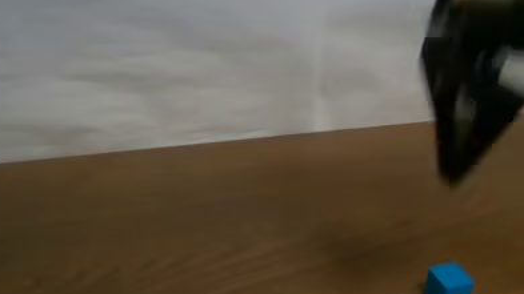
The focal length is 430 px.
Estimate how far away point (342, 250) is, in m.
0.422
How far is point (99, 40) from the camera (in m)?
0.545
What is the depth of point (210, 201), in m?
0.501
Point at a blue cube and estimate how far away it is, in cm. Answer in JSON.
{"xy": [448, 286], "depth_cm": 34.1}
